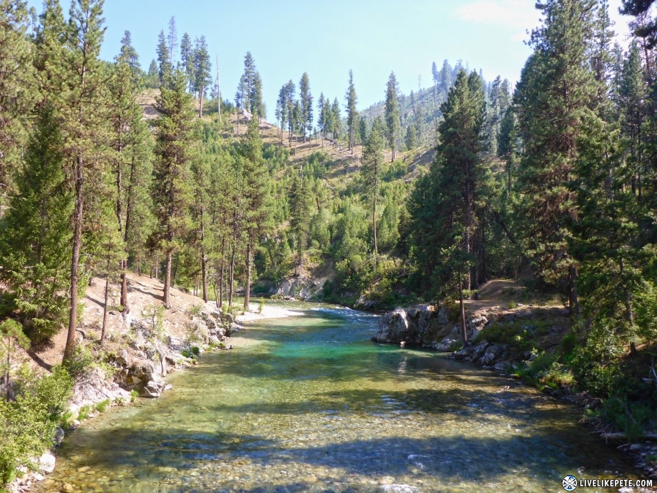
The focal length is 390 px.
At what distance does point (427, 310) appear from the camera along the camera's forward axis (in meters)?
36.9

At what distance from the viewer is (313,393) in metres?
20.0

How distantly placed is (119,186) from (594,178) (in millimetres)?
28452

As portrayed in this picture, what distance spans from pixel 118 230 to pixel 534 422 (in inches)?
912

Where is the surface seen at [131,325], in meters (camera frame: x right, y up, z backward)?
(-12.25, -4.91, -24.33)

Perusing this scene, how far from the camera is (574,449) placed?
13297 millimetres

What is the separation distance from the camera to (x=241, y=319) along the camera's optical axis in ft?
150

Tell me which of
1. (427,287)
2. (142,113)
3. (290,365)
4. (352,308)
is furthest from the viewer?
(352,308)

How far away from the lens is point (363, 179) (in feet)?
251

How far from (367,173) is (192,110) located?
43.4m

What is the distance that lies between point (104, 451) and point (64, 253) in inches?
408

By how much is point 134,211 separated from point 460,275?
2703 centimetres

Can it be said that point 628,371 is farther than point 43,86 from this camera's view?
No

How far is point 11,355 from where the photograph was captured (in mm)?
15430

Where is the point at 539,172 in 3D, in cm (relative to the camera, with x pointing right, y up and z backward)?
(1469, 518, -2734)

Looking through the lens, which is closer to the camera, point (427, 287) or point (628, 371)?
point (628, 371)

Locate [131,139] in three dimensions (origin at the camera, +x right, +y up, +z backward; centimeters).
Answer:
(-1638, 888, -3253)

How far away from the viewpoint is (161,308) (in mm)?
30281

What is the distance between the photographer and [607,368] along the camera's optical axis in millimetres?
17297

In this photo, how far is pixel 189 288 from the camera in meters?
53.3

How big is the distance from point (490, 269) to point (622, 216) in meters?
32.2

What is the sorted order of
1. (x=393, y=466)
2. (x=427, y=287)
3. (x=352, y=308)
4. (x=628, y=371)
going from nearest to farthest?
(x=393, y=466) < (x=628, y=371) < (x=427, y=287) < (x=352, y=308)

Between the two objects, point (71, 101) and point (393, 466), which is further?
point (71, 101)
